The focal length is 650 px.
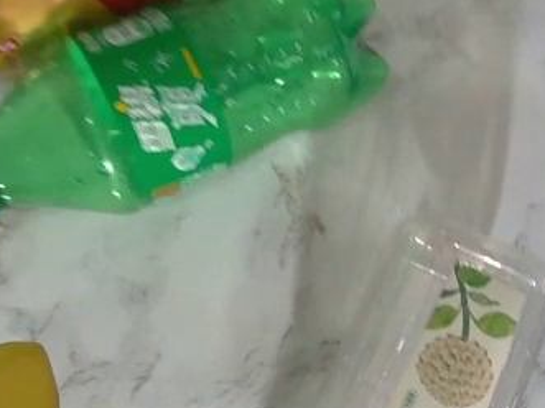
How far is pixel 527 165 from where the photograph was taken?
0.283m

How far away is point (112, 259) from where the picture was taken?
0.243m

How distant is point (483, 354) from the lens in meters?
0.198

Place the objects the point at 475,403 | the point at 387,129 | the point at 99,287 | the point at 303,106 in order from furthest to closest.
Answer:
1. the point at 387,129
2. the point at 99,287
3. the point at 303,106
4. the point at 475,403

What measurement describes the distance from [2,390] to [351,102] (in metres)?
0.170

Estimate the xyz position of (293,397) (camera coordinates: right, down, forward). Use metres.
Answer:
(0.008, 0.073, 0.245)

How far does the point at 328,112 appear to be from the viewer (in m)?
0.229

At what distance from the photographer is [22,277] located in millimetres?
236

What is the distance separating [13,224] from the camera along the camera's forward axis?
0.782ft

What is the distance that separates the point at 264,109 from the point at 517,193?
133mm

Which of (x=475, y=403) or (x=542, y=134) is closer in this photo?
(x=475, y=403)

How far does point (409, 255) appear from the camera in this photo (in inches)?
8.67

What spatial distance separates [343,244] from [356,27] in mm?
87

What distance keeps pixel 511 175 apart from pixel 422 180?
0.044 meters

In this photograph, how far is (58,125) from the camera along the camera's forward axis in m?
0.199

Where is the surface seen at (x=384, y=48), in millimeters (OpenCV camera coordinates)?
(50, -69, 281)

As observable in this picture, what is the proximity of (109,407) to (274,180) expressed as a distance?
0.103m

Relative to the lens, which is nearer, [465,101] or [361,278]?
[361,278]

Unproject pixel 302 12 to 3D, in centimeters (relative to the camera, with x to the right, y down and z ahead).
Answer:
(1.0, -6.6, 21.8)

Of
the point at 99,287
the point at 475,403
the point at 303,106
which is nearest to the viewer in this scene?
the point at 475,403

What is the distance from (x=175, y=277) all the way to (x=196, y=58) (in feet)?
0.285

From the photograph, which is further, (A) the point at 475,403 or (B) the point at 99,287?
(B) the point at 99,287

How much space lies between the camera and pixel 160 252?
247mm
